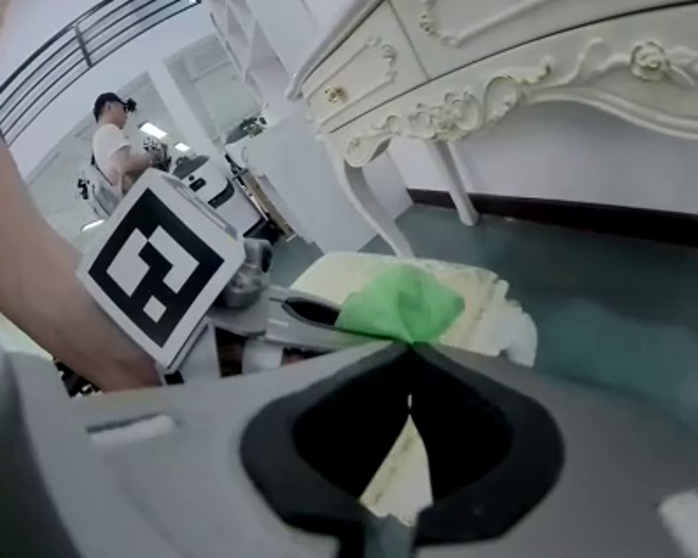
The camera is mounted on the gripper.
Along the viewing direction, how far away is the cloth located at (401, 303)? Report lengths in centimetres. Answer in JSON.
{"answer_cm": 19.4}
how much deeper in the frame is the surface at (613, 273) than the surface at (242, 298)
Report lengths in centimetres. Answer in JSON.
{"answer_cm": 35.1}
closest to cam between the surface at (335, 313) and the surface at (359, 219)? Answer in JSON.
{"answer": "surface at (335, 313)"}
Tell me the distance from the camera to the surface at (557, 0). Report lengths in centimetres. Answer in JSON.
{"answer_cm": 8.1}
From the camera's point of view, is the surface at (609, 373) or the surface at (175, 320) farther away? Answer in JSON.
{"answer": "surface at (609, 373)"}
